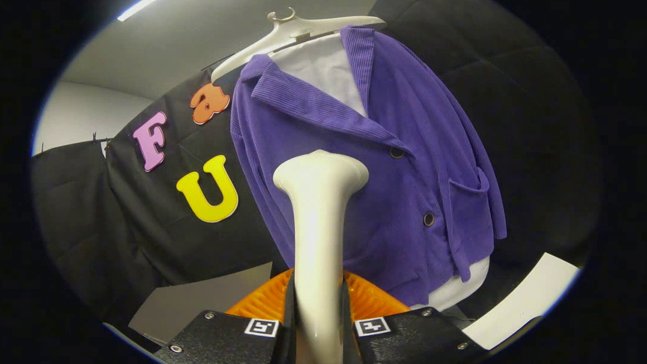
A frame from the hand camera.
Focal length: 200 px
pixel of the purple corduroy jacket:
[382, 160]
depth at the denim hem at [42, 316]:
No denim hem in view
range to the point at [199, 267]:
785 mm
cream garment steamer position in the image:
[319, 245]
lens-to-point at [303, 279] distance:
109 mm
